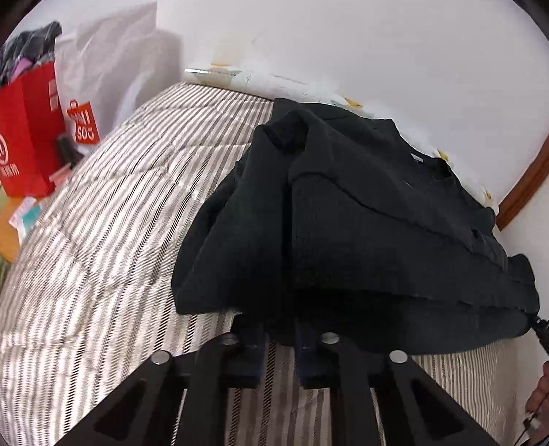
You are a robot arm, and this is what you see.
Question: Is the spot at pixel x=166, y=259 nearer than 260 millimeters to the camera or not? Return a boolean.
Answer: true

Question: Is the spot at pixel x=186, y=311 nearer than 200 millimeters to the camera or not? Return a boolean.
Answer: true

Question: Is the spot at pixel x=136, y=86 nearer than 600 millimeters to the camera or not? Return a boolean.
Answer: true

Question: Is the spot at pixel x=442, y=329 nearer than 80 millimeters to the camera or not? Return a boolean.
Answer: false

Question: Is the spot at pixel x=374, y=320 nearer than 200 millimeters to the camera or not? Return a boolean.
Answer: true

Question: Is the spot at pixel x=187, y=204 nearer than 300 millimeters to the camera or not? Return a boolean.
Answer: true

